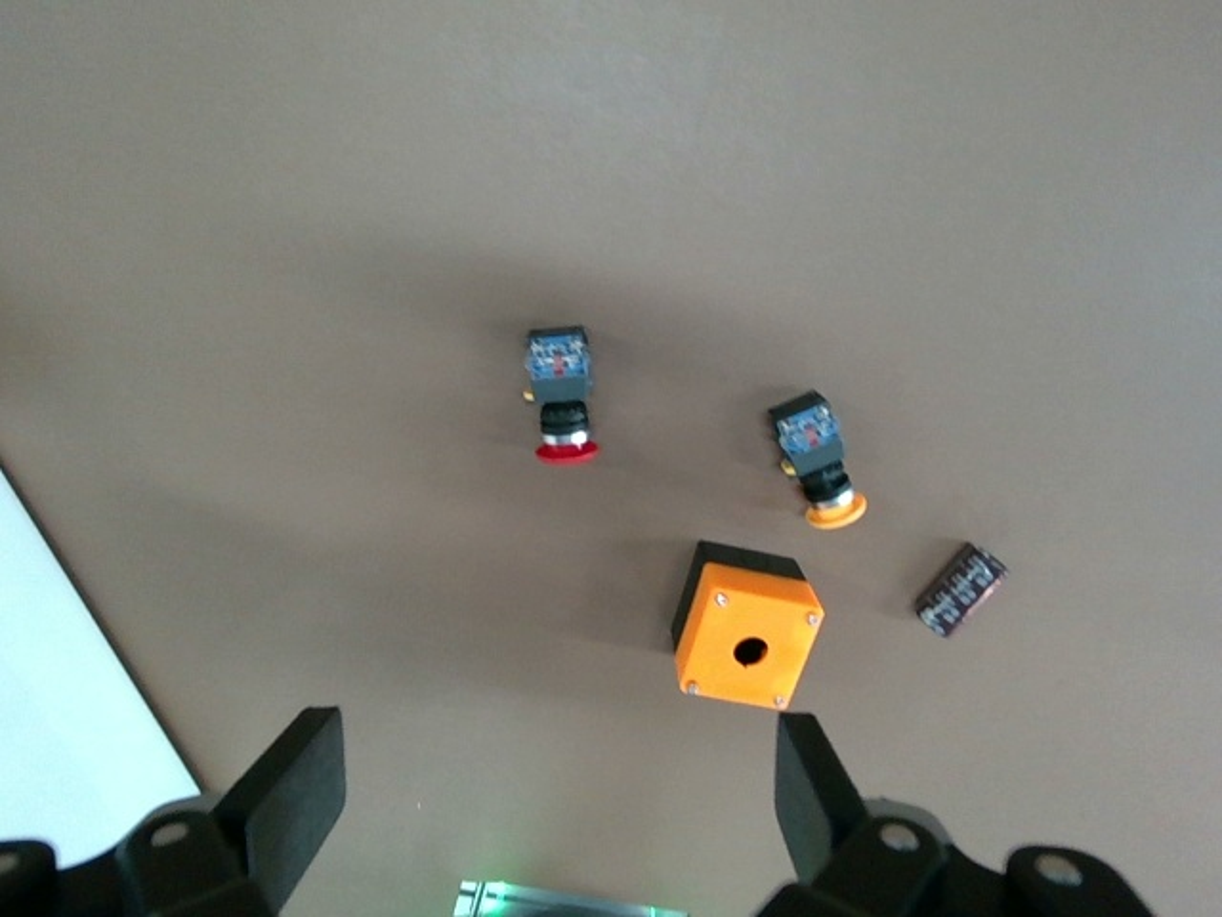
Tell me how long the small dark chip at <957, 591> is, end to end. 0.064 meters
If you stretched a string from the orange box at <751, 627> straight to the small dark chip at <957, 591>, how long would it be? 0.154 meters
